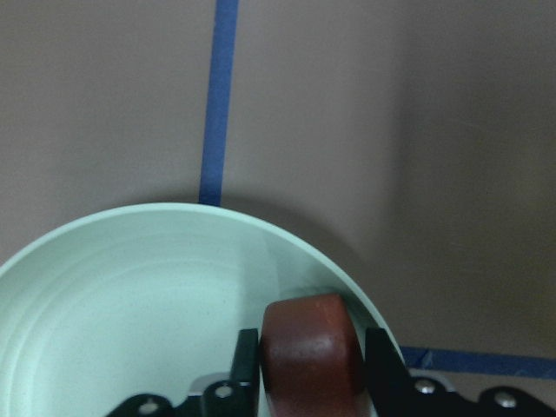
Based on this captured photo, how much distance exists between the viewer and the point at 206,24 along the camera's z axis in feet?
0.611

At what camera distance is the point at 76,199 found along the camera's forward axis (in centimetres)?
19.3

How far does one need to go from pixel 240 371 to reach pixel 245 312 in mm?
64

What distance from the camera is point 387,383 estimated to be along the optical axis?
11.7 cm

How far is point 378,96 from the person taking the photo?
188 mm

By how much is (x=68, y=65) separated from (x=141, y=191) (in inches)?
2.65

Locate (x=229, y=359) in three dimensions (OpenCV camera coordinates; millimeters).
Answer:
(-26, 72, 194)

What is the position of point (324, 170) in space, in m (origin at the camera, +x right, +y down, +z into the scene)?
(0.018, -0.017, 0.190)

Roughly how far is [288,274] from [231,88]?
9.0cm

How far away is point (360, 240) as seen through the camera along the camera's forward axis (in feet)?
0.633

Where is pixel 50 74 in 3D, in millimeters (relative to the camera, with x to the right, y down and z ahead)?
(-109, -62, 189)

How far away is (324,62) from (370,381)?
136 mm

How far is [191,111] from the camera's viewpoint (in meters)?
0.189

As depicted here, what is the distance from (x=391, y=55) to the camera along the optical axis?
18.6cm

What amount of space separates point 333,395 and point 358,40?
0.150m

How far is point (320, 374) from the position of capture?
14.2cm

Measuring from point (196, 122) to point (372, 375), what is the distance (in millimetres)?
131

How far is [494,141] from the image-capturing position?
189 mm
